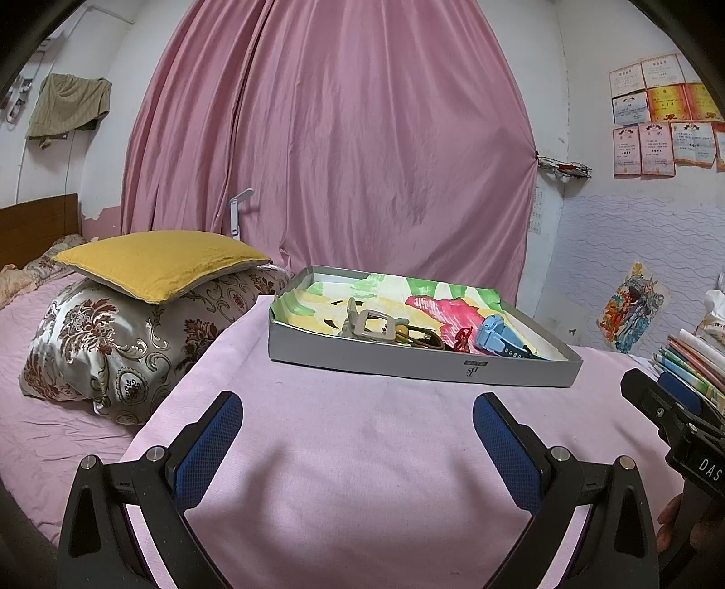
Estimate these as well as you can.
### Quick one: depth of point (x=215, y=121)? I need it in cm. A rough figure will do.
About 107 cm

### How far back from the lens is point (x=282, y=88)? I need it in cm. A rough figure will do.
About 106 cm

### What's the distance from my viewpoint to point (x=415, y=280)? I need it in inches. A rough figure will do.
About 18 in

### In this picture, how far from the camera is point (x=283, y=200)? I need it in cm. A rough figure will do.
About 129 cm

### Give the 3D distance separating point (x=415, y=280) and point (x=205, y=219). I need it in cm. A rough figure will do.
About 137 cm

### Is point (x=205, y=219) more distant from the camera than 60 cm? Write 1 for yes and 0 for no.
1

